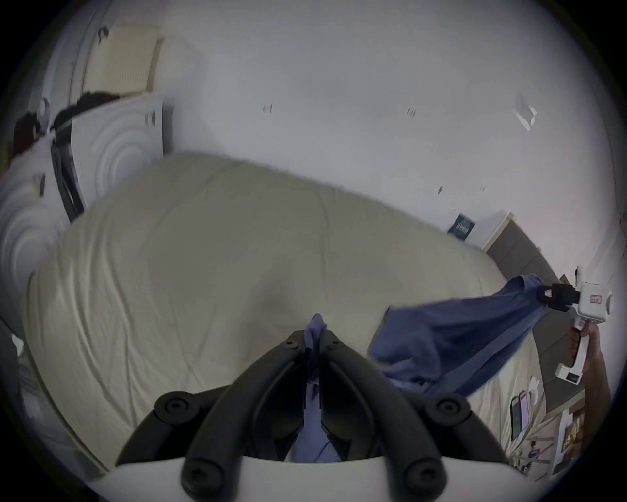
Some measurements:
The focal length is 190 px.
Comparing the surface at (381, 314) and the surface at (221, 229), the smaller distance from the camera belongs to the surface at (381, 314).
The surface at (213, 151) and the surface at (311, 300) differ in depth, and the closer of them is the surface at (311, 300).
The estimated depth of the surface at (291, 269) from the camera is 0.48 metres.
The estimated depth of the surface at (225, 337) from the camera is 0.30 metres.
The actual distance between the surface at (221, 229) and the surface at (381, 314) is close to 0.51 metres.
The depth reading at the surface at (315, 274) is 0.48 metres.
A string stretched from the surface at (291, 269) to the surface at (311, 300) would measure 0.10 metres.
